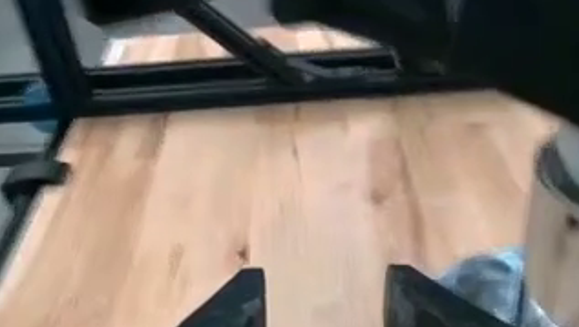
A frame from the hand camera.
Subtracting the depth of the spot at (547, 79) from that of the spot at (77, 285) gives 31.7 cm.
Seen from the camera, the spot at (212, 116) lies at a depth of 59.1 cm.
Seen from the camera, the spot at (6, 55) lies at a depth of 231.0 cm.
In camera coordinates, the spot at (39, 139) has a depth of 59.2 cm.
